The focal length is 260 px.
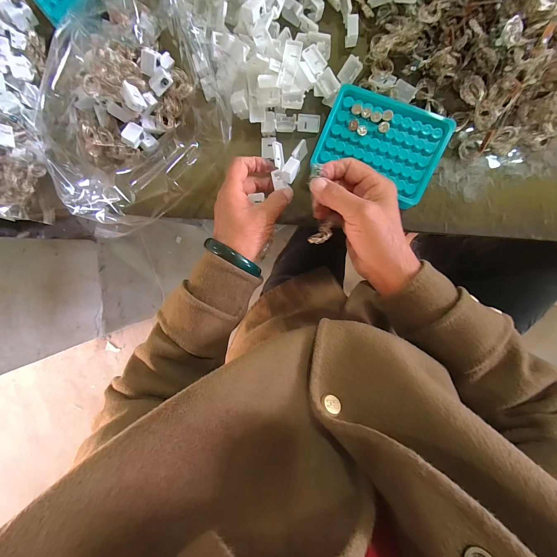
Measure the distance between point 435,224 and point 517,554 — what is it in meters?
0.30

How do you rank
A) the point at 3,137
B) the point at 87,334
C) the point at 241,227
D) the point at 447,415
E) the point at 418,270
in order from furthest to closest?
the point at 87,334 → the point at 3,137 → the point at 241,227 → the point at 418,270 → the point at 447,415

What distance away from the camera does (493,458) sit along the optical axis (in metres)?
0.15

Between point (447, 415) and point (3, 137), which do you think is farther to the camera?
point (3, 137)

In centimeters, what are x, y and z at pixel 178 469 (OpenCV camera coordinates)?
(-6.1, 11.6, 16.1)

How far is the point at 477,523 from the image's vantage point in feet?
0.36

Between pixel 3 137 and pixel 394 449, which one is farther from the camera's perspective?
pixel 3 137

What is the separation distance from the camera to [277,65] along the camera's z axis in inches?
11.44

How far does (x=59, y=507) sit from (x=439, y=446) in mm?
217

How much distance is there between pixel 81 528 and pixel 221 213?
0.25 meters

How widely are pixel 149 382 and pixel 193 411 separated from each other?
4.99 inches

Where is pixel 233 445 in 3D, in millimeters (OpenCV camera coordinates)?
(-30, 112, 178)

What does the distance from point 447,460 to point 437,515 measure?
54mm

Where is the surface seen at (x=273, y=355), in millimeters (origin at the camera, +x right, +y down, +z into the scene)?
(-4, 63, 217)

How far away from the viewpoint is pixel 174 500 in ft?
0.50

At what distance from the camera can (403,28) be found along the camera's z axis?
0.929 feet

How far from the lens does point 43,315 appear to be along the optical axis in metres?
0.93

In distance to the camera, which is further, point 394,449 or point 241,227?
point 241,227

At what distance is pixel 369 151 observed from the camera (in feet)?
0.99

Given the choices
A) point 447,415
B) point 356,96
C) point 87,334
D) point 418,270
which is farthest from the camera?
point 87,334

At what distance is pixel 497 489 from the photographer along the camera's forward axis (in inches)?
5.60

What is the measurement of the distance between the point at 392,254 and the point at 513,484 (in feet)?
0.54

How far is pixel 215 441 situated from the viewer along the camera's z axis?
0.17m
